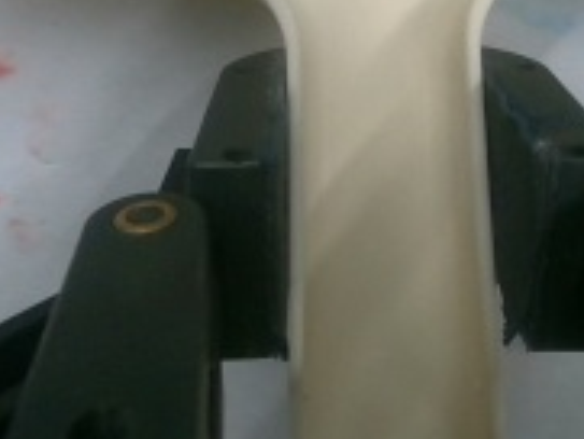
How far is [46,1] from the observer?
11.3 cm

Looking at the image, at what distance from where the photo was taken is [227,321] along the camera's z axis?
78 mm

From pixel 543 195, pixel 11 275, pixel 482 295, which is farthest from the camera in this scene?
pixel 11 275

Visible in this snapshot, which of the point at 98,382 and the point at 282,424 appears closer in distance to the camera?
the point at 98,382

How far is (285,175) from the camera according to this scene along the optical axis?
83mm

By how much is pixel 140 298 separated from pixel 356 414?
0.157 ft

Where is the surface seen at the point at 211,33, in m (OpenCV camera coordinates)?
(-0.012, -0.029, 0.107)

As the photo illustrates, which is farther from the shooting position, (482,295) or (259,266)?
(482,295)

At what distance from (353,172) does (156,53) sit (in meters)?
0.04

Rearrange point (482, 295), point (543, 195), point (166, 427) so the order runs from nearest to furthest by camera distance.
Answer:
1. point (166, 427)
2. point (543, 195)
3. point (482, 295)

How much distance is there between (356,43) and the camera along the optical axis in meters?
0.10

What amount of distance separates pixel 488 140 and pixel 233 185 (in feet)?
0.12

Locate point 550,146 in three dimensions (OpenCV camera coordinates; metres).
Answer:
(0.027, -0.008, 0.071)

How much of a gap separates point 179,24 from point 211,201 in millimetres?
48

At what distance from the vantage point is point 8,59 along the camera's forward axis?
0.12m

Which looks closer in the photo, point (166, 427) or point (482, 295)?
point (166, 427)

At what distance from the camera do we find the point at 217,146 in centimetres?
7.5

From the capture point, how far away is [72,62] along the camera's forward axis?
11.4cm

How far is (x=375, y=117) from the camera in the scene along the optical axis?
0.10 metres

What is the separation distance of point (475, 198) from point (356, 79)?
2.4cm

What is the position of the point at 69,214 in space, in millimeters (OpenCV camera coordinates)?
(-35, -1, 115)

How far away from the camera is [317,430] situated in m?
0.10
